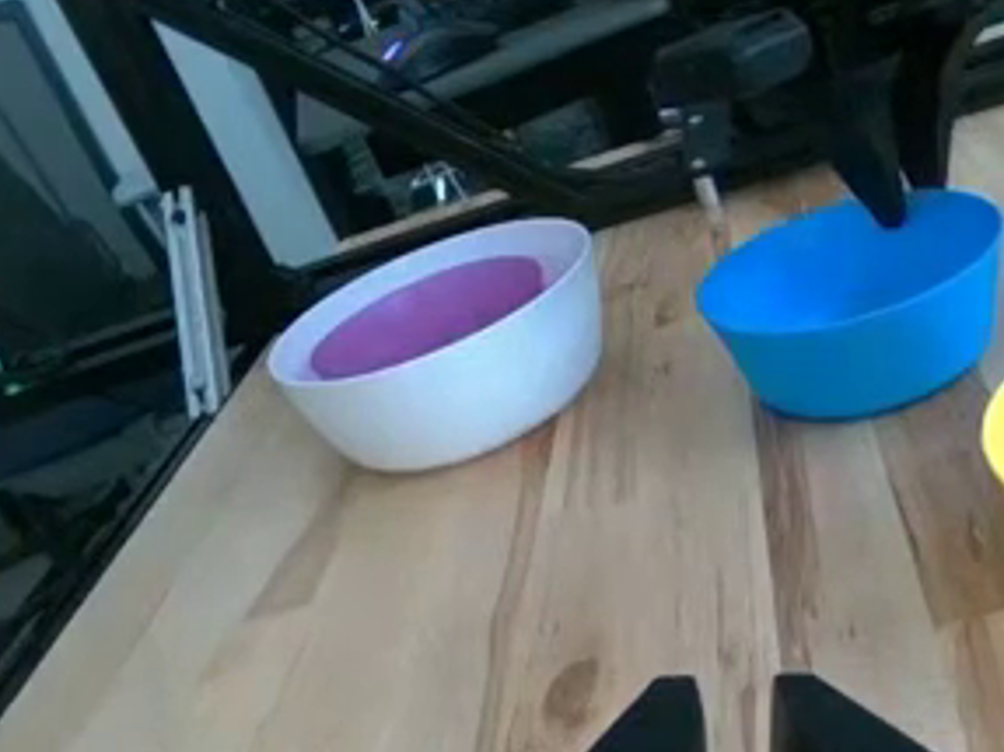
**Before the grasp: does the blue bowl at (841, 271) fit within a 6 centimetres grip aperture? Return a boolean.**
false

**I want the one farther from the camera, the purple bowl at (474, 292) or the white bowl at (421, 414).**
the purple bowl

